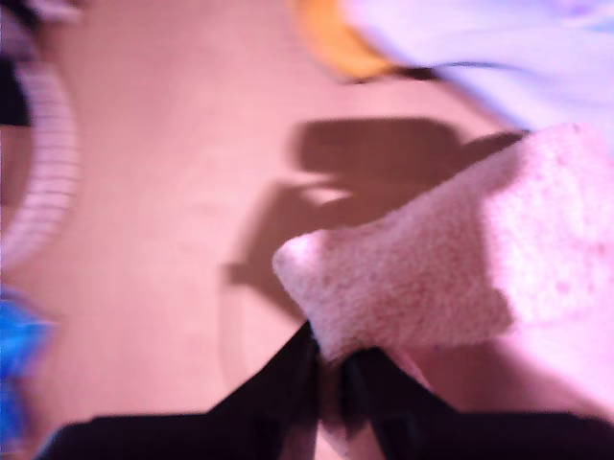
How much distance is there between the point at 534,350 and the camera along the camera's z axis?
0.715 feet

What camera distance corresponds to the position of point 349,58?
21.9 cm

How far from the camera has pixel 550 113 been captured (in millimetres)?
201

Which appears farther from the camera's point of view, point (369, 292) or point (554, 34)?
point (554, 34)

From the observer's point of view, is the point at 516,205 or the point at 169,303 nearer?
the point at 516,205

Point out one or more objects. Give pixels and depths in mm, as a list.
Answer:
- fluffy pink sock (432,278): 128 mm

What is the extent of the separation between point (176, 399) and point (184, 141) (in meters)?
0.179

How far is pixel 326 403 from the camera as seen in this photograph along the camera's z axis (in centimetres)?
11.1

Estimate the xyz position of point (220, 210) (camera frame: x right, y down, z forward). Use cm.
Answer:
(-6.2, -1.7, 28.7)

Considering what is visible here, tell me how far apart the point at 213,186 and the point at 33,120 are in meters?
0.175

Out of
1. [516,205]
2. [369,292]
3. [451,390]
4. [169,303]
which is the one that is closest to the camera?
[369,292]

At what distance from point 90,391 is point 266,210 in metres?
0.206

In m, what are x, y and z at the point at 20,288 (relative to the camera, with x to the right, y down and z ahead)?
(-0.245, 0.045, 0.364)

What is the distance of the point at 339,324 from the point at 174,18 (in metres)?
0.272

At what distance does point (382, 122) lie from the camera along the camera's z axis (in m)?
0.245

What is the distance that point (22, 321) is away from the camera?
34.7 centimetres

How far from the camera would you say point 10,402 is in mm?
350

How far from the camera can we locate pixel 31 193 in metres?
0.352
